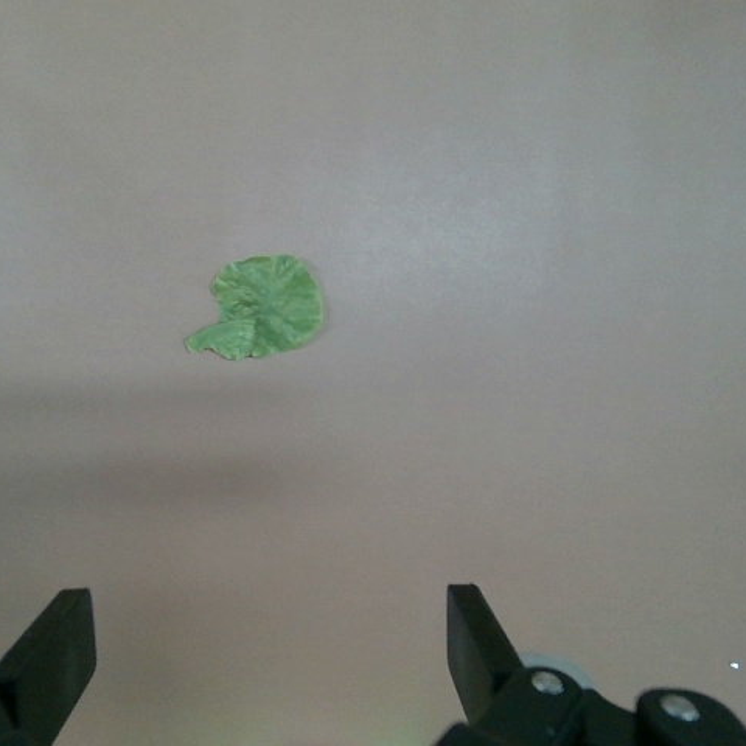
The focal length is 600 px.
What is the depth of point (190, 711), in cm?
68.5
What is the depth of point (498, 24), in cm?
58.5
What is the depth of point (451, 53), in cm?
58.9
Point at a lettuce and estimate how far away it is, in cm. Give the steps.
Position in the image: (261, 308)
Edge pixels: (241, 259), (261, 357)
Size in the image = sqrt((261 - 241)**2 + (357 - 259)**2) = 100 px
Actual size ~ 10.2 cm
Distance from the camera = focal length * actual size / size in the image = 600 * 10.2 / 100 = 61.2 cm
